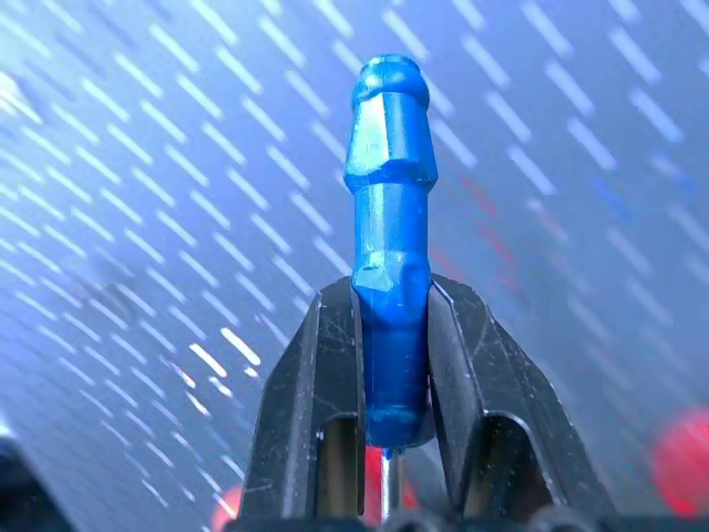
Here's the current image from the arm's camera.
Q1. i need the depth for the blue screwdriver near (x=388, y=223)
A: 14.3 cm
B: 4.0 cm
C: 6.1 cm
D: 9.3 cm
A1. D: 9.3 cm

Q2. Where along the depth axis is point (x=638, y=81), counting from the camera?
A: 31.4 cm
B: 61.0 cm
C: 8.3 cm
D: 16.1 cm
A2. D: 16.1 cm

Q3. What's the range from the camera to point (x=171, y=357)?
A: 10.8 cm
B: 22.2 cm
A3. B: 22.2 cm

Q4. Checking: how far is point (x=402, y=84) from my camera right now?
A: 24.8 cm
B: 15.8 cm
C: 10.0 cm
A4. C: 10.0 cm

Q5. Can you tell if point (x=215, y=275) is more than 30 cm away from the camera?
A: Yes
B: No
A5. B: No

